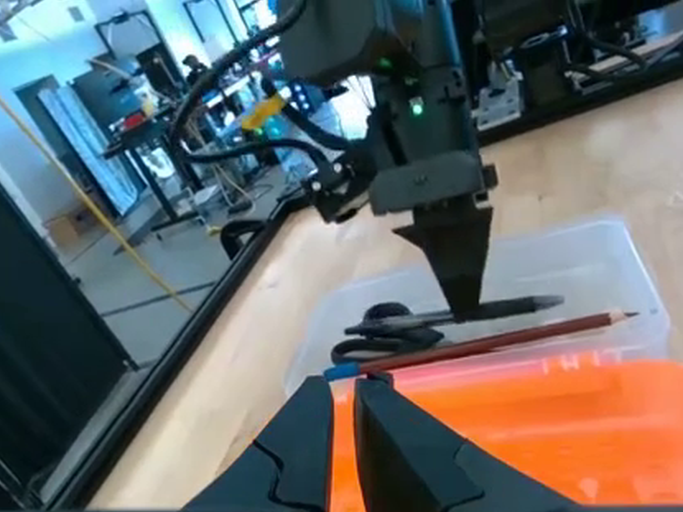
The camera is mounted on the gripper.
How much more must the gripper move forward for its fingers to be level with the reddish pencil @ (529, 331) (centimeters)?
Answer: 19.5 centimeters forward.
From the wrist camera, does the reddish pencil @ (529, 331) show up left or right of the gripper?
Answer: Right!
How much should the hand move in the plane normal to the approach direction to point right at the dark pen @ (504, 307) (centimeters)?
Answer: 12.8 centimeters right, then 6.5 centimeters down.
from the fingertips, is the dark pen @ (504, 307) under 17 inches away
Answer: Yes
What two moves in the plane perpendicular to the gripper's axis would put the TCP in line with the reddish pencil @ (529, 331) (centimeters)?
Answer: 13.4 centimeters right, then 7.1 centimeters down.
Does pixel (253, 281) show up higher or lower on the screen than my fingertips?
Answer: Higher.
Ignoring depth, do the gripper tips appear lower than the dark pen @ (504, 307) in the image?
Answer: Yes.
